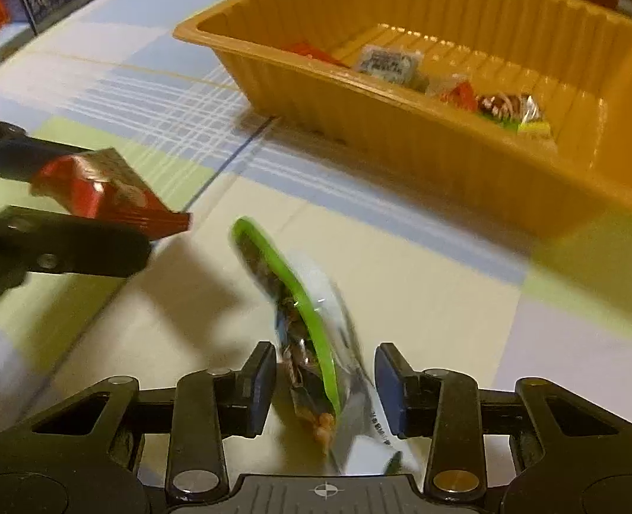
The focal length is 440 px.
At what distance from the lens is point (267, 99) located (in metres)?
0.253

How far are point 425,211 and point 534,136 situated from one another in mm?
87

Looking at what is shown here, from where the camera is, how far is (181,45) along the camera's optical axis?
349 mm

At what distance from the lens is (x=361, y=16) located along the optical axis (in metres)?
0.335

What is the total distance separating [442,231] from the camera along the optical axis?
0.679ft

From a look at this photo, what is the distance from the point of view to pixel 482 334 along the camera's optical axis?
17.4cm

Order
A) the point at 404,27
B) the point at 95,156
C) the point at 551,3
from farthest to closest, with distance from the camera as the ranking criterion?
the point at 404,27 → the point at 551,3 → the point at 95,156

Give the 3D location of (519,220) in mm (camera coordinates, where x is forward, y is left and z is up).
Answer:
(198, -98, 17)

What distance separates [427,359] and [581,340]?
71mm

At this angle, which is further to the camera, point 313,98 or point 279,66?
point 313,98

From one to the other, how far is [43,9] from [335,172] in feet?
2.790

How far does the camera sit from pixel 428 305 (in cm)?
18.5

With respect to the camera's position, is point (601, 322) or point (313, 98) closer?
point (601, 322)

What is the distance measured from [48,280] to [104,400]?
6.40 inches

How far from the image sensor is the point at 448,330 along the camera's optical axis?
0.579ft

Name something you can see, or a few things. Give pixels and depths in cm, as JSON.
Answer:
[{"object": "tray", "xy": [505, 186], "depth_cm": 18.1}, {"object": "green-edged snack packet", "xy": [309, 311], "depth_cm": 13.4}]

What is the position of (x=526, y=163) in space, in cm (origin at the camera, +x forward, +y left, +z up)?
(15.7, -8.2, 3.6)

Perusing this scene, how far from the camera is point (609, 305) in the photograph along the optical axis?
0.174 meters
